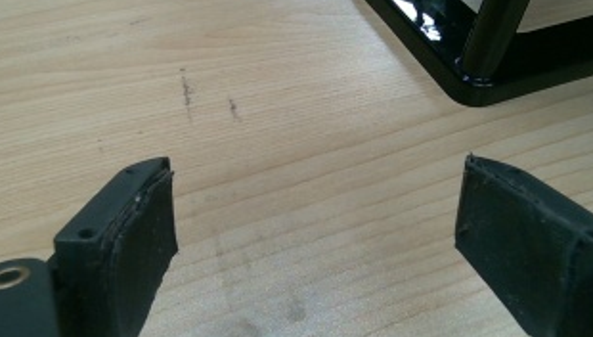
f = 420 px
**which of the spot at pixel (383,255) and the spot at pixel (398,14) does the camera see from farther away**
the spot at pixel (398,14)

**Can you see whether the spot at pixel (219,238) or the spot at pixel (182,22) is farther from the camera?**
the spot at pixel (182,22)

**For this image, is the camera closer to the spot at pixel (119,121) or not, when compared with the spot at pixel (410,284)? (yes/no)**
no

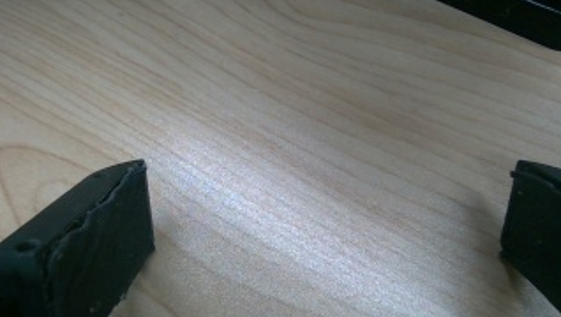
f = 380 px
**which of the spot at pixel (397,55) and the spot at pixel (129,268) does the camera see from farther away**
the spot at pixel (397,55)

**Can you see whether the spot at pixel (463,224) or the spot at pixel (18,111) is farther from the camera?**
the spot at pixel (18,111)

